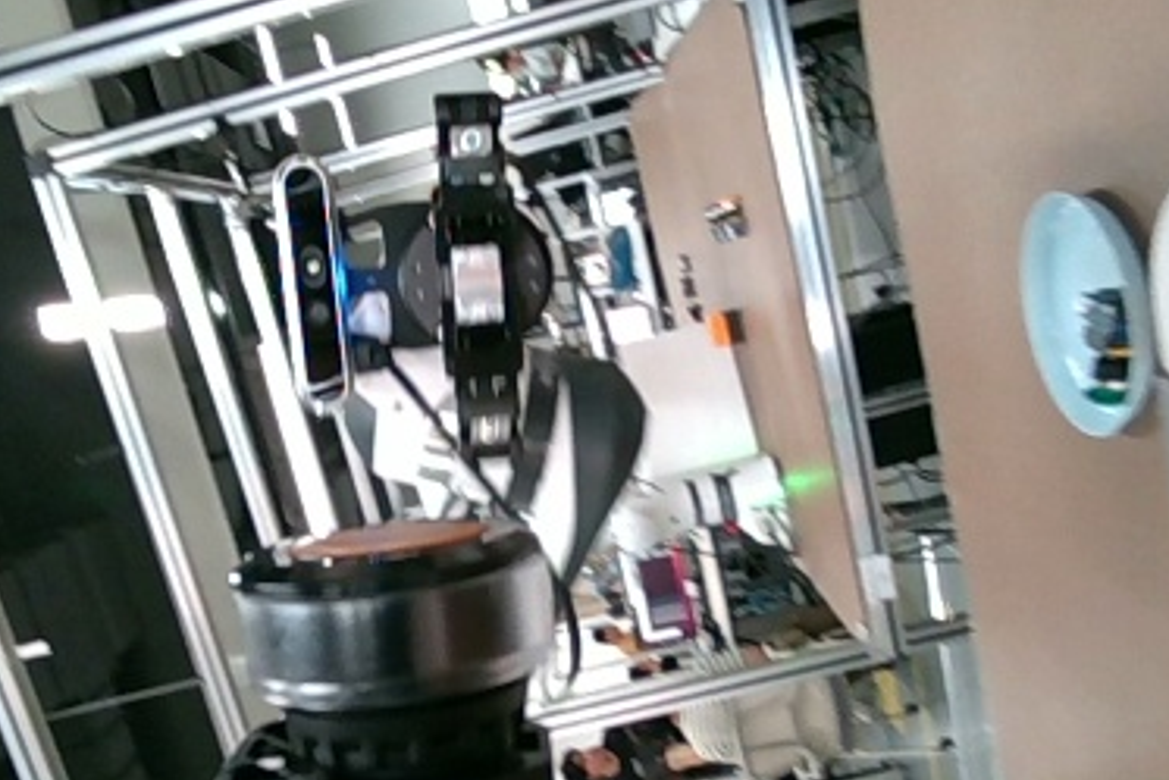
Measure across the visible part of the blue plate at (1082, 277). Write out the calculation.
Actual size: about 17.5 cm
Edges: (1072, 195), (1103, 437)
Size in the image = sqrt((1103 - 1072)^2 + (437 - 195)^2) = 244 px
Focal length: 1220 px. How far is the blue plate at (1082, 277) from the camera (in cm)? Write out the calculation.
Distance from the camera = focal length * actual size / size in the image = 1220 * 17.5 / 244 = 87.5 cm
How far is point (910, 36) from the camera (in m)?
1.15
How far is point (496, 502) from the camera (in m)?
0.36
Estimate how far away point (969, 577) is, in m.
1.40
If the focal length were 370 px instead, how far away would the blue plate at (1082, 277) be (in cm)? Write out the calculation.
Distance from the camera = focal length * actual size / size in the image = 370 * 17.5 / 244 = 26.5 cm
